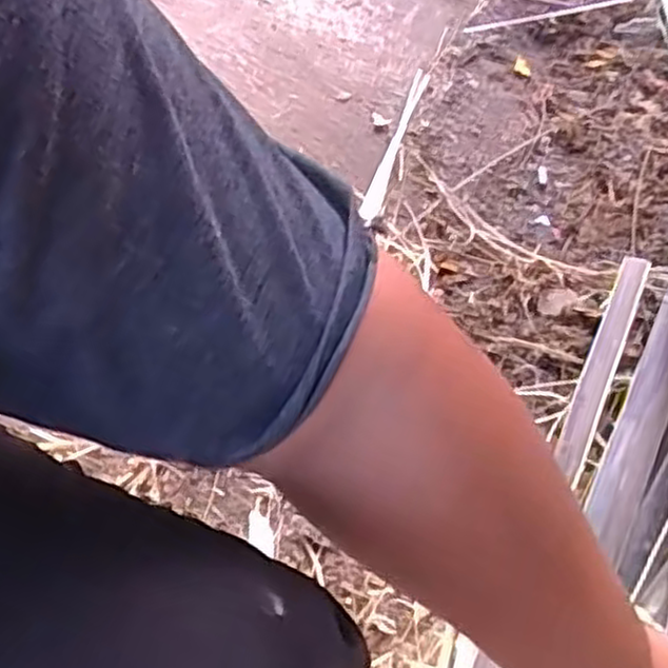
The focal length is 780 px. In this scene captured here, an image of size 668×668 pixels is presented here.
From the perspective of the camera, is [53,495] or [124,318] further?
[53,495]

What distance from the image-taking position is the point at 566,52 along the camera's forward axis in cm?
109.1

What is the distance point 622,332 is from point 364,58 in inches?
22.44

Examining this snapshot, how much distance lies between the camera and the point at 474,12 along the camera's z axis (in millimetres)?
1131

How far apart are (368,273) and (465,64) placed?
0.91m

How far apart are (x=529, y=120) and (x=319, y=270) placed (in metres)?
0.83

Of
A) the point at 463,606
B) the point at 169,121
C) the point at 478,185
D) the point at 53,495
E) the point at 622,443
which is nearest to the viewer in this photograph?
the point at 169,121

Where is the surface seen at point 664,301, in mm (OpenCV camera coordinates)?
(305, -32, 755)

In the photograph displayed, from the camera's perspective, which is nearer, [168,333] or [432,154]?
[168,333]

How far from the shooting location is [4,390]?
228 mm

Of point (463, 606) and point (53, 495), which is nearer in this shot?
point (53, 495)

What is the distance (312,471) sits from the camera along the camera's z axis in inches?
11.25

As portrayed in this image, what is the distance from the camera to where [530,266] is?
0.82 m

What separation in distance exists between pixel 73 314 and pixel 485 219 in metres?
0.75

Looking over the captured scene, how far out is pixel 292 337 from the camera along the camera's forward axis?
9.13 inches

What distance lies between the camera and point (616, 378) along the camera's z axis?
727mm

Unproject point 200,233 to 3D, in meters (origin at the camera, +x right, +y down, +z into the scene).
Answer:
(-0.035, -0.026, 0.200)

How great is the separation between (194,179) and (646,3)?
1.08 m

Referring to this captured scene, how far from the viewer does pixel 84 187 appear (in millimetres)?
176

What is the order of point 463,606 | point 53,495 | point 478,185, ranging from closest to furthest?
point 53,495 < point 463,606 < point 478,185

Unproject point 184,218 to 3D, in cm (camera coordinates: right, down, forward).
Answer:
(-3.8, -3.0, 19.6)

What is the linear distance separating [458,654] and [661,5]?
35.57 inches

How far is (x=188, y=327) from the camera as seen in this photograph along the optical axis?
21.0cm
